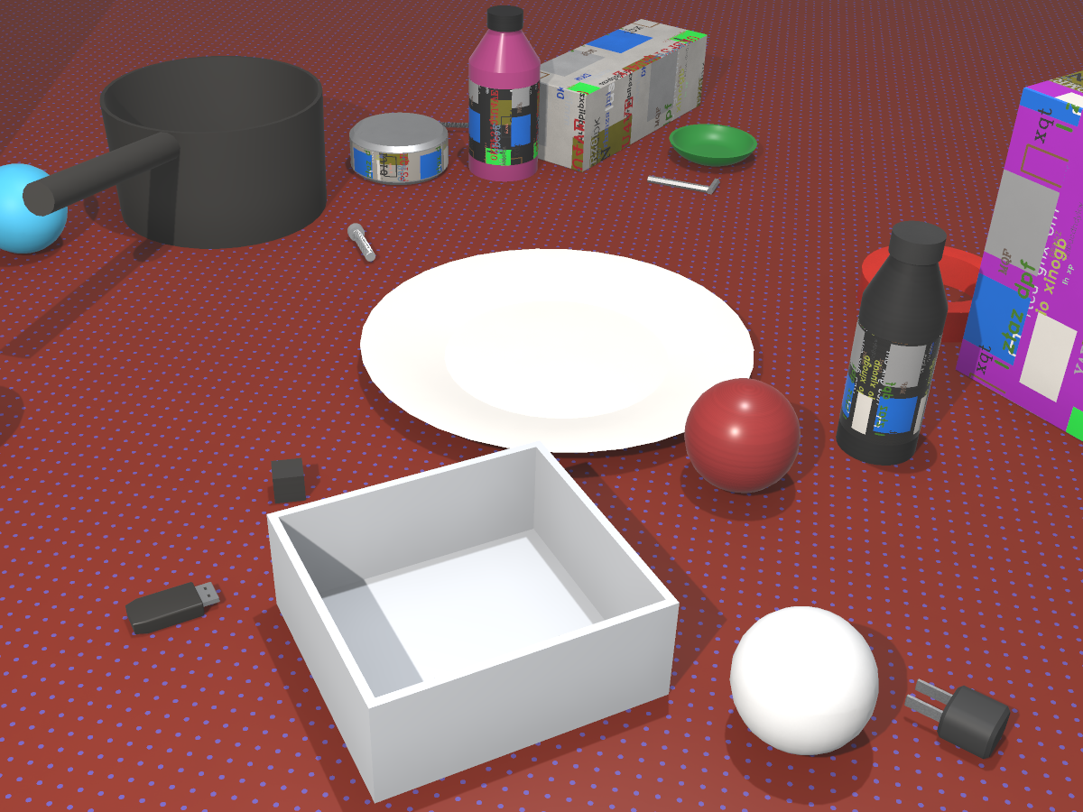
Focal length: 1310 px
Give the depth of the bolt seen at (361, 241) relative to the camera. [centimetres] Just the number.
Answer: 100
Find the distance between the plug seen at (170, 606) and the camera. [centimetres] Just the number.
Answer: 66
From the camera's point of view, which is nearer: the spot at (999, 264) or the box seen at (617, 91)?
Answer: spot at (999, 264)
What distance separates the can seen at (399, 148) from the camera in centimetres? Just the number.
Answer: 109
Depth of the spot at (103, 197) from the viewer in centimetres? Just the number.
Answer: 108
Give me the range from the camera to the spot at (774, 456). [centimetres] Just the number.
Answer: 73
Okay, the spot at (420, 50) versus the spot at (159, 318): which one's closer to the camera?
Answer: spot at (159, 318)
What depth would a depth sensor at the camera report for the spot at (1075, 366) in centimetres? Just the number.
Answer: 81
